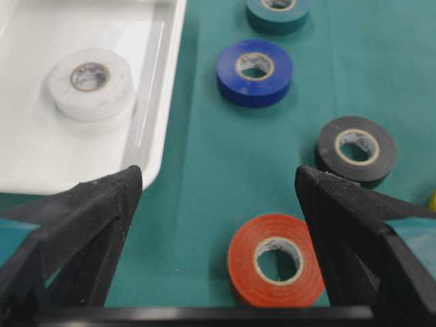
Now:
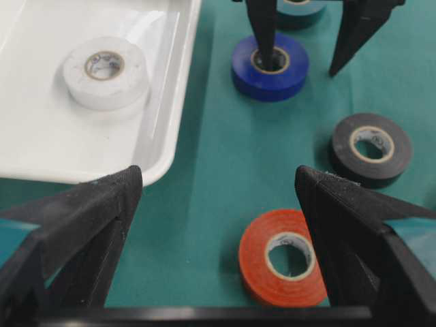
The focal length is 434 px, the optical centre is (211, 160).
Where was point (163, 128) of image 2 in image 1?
[150, 137]
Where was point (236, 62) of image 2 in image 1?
[220, 70]
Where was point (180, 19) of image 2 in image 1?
[164, 29]
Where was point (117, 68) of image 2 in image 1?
[103, 79]
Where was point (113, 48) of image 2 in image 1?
[98, 59]
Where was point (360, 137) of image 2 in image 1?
[345, 141]
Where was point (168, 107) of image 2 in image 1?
[154, 116]
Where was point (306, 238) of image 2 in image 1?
[295, 243]
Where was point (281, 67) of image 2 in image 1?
[265, 73]
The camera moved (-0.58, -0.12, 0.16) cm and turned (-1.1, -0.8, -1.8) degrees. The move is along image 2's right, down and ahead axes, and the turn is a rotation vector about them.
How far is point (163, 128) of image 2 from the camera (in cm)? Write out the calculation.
Match in image 1: (150, 137)
Lens distortion: small
Without the rotation = (150, 137) rotated by (1.1, 0.8, 1.8) degrees = (157, 127)
Shift in x = 157 - 163 = -6 px, too small to triangulate
Estimated depth ≈ 36.7 cm
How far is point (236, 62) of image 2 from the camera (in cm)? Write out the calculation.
Match in image 1: (220, 70)
Lens distortion: small
Without the rotation = (220, 70) rotated by (1.1, 0.8, 1.8) degrees = (229, 62)
Shift in x = 229 - 236 = -7 px, too small to triangulate
Estimated depth ≈ 42.0 cm
